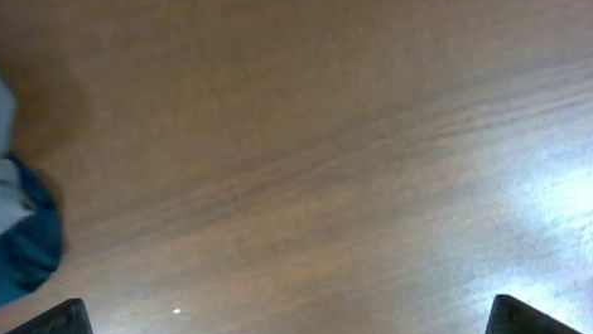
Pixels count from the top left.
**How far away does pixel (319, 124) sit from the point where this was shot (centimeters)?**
35.2

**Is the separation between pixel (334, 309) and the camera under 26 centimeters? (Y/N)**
N

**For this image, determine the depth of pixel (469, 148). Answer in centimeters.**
36.8

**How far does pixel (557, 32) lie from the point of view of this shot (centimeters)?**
35.9

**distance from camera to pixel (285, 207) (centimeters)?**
36.0

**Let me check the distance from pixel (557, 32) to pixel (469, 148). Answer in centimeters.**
12.4

